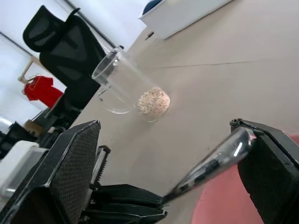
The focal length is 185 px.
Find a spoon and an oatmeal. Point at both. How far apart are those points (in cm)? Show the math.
Spoon: at (215, 158), depth ≈ 7.8 cm
Oatmeal: at (153, 101), depth ≈ 29.8 cm
Offset in the image plane ≈ 4.1 cm
Depth offset = 29.8 - 7.8 = 22.0 cm
Straight-line distance = sqrt(offset in the image plane^2 + depth offset^2) = sqrt(4.1^2 + 22.0^2) = 22.4 cm
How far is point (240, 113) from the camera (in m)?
0.20
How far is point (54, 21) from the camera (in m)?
0.94
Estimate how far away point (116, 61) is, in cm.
25.6
